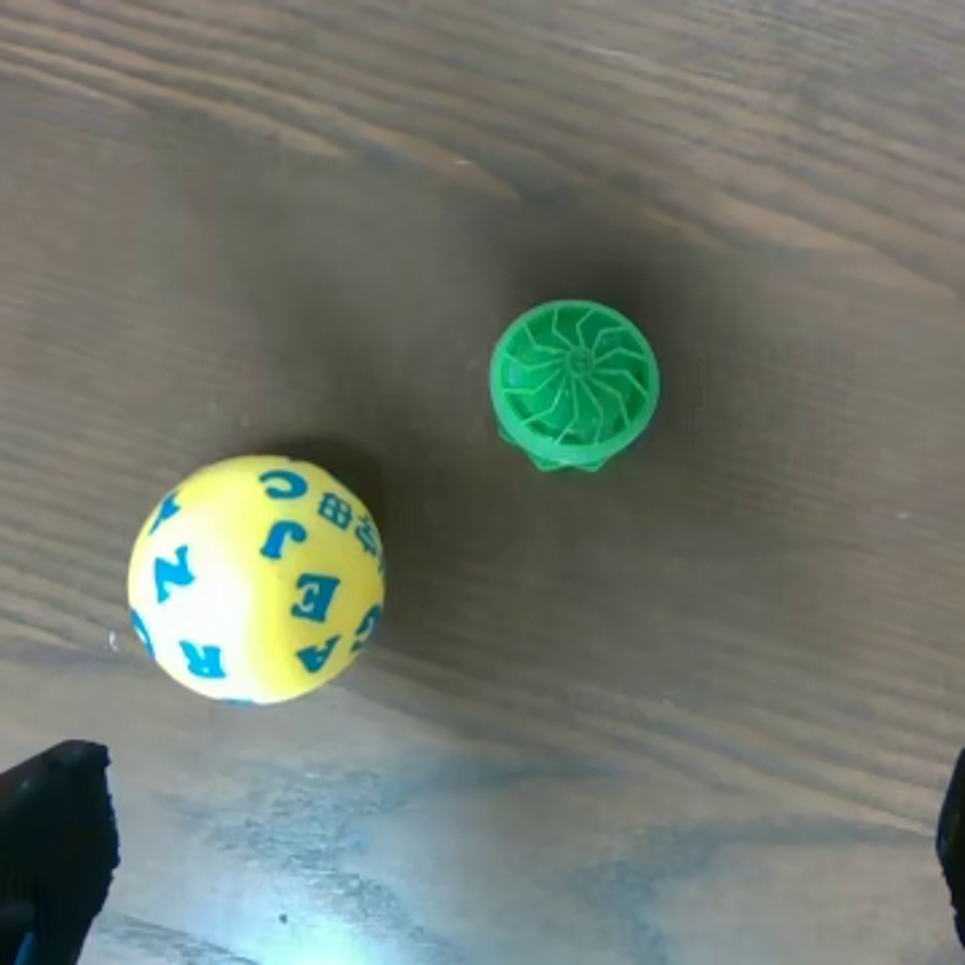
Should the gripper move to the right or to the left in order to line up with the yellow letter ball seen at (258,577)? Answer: left
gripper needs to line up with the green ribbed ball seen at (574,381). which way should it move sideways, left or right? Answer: right
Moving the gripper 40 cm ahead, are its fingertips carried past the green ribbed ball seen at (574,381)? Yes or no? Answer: Yes
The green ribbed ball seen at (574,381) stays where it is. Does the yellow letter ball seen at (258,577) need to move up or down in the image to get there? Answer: up
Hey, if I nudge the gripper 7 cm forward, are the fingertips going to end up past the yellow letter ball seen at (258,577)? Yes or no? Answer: No
